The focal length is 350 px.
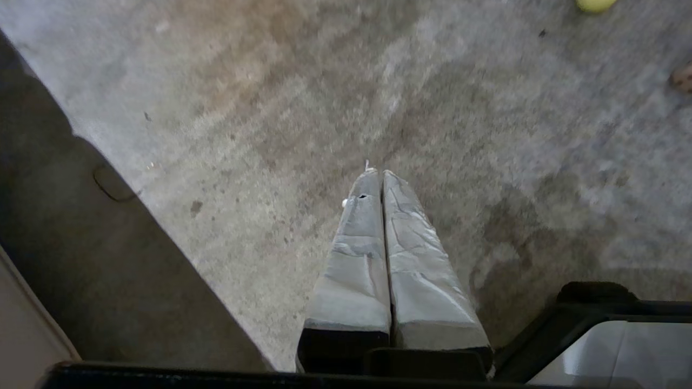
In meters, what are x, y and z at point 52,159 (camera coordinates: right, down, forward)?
(-0.542, -0.075, 0.643)

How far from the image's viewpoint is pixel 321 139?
0.62 m

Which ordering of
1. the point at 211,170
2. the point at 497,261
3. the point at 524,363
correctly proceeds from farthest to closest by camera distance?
1. the point at 211,170
2. the point at 497,261
3. the point at 524,363

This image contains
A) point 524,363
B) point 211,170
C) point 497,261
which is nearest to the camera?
point 524,363

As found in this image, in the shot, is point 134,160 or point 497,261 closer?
point 497,261

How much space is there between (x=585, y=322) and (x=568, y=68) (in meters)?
0.46

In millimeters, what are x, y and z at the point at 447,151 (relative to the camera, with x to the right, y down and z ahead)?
(176, -85, 604)

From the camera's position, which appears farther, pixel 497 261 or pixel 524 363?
pixel 497 261

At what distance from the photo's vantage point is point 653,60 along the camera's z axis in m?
0.60

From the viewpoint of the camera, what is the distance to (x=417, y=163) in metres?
0.60

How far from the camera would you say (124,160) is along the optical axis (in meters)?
0.64

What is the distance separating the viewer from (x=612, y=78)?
59.8 centimetres

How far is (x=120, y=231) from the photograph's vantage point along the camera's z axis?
0.62m

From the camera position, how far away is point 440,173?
1.973 ft

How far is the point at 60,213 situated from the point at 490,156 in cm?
77.3

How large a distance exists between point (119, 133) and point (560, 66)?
0.80 meters

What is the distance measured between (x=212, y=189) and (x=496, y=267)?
50.6 cm

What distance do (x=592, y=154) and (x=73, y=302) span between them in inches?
37.02

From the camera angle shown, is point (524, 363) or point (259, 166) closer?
point (524, 363)

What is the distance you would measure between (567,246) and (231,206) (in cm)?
57.8

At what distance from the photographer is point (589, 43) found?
1.984 feet

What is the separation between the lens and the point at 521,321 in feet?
1.89

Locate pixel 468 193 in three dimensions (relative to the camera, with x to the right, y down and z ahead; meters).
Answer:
(0.209, -0.011, 0.596)
